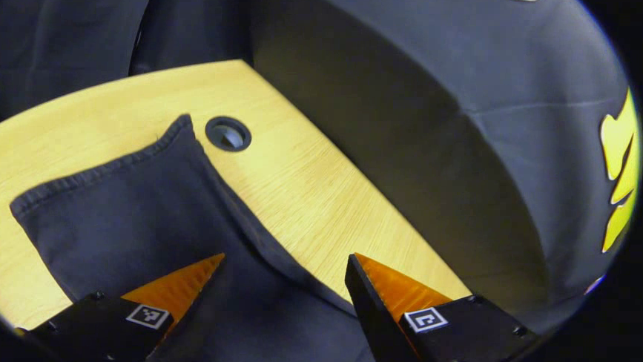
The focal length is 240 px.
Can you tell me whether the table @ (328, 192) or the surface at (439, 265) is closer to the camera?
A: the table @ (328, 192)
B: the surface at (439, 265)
A: the table @ (328, 192)
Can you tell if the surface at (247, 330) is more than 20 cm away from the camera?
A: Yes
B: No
B: No
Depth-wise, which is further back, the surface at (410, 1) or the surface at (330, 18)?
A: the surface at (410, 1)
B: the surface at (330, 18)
B: the surface at (330, 18)
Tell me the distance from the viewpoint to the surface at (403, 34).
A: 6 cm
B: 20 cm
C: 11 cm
B: 20 cm
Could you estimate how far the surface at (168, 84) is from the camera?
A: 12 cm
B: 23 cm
B: 23 cm
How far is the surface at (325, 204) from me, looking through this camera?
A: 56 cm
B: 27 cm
B: 27 cm
